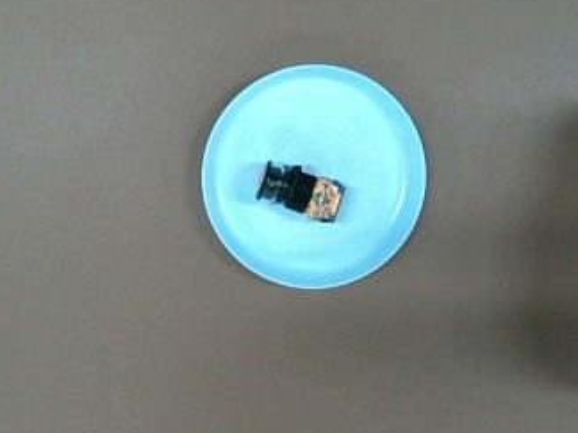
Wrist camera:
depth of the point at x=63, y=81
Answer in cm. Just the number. 56.7
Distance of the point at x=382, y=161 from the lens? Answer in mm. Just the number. 588
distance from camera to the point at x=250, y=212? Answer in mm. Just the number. 587
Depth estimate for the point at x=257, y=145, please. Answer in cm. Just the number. 58.1
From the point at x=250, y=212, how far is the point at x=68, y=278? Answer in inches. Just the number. 6.5
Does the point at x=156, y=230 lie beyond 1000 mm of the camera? no
